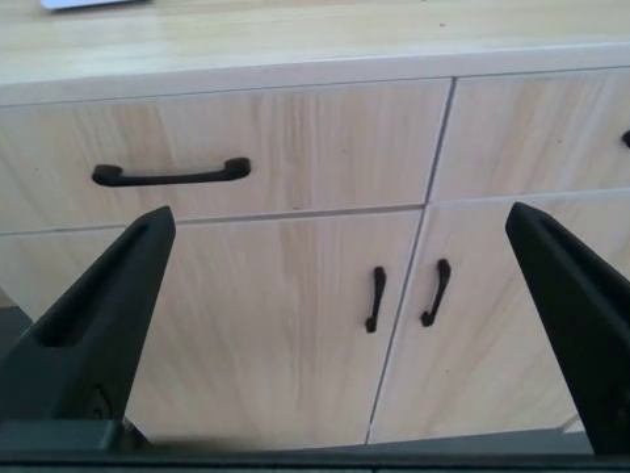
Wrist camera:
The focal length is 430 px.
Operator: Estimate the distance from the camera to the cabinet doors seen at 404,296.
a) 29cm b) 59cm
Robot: b)
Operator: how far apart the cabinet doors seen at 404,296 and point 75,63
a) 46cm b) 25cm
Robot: a)
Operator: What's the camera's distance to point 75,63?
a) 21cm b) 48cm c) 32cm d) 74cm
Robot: c)
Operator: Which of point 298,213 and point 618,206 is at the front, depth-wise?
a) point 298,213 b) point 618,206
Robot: a)
